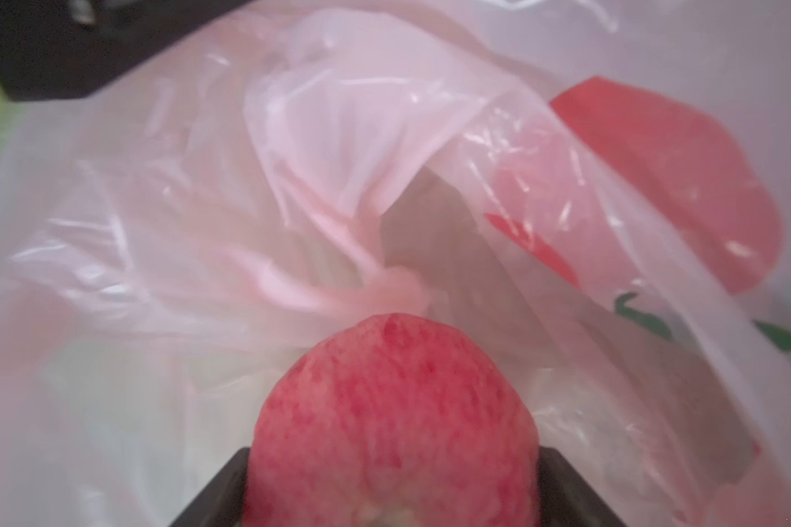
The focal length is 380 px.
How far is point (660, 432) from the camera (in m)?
0.138
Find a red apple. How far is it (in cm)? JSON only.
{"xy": [390, 416], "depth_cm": 7.8}
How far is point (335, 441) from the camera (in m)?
0.076
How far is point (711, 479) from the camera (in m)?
0.132
